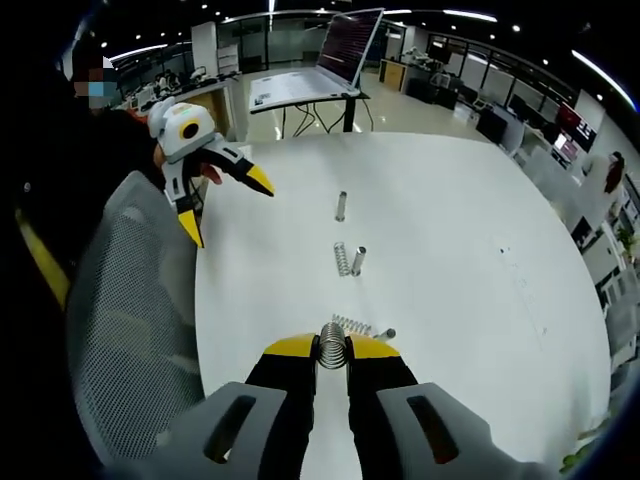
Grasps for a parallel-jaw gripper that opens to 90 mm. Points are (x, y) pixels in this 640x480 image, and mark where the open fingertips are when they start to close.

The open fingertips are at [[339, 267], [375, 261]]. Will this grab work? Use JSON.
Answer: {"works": true}

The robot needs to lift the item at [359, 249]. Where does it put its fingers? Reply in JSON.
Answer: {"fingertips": [[347, 260], [368, 265]]}

